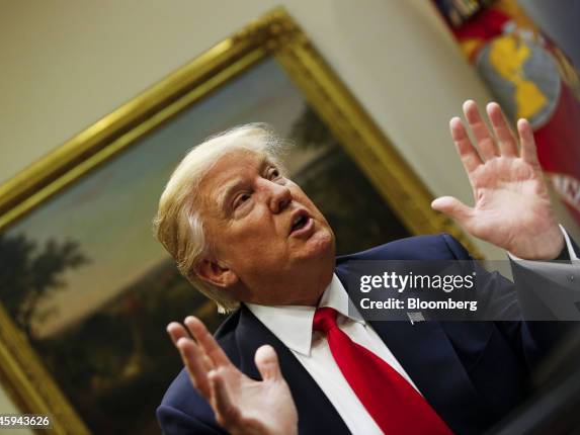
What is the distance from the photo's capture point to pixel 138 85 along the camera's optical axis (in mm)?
2572

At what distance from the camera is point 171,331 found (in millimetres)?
1269

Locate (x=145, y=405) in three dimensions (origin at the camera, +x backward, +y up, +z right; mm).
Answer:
(-2365, -537, -414)

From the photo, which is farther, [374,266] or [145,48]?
[145,48]

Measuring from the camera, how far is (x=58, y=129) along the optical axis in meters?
2.39

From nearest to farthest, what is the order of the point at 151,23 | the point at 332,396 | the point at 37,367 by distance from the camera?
the point at 332,396, the point at 37,367, the point at 151,23

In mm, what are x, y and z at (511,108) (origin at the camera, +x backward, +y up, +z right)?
(-3001, 395, 805)

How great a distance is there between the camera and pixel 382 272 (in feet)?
5.38

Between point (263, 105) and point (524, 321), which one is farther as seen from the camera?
point (263, 105)

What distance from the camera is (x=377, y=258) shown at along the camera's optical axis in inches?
65.9

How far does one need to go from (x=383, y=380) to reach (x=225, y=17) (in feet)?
5.63

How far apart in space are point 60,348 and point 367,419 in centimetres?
118

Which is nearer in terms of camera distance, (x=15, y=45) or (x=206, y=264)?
(x=206, y=264)

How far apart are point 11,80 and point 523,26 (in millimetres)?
1802

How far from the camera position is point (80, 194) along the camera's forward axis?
246 cm

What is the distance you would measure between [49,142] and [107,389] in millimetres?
733

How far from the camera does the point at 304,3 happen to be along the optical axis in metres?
3.01

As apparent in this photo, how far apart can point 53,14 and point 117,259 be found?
787 mm

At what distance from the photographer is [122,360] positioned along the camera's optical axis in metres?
2.46

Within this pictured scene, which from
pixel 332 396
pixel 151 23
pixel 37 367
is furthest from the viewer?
pixel 151 23

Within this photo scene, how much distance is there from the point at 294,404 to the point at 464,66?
6.67 ft

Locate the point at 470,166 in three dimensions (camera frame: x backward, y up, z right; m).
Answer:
(-1.55, 0.10, 0.34)

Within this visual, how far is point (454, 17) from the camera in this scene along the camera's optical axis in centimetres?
309
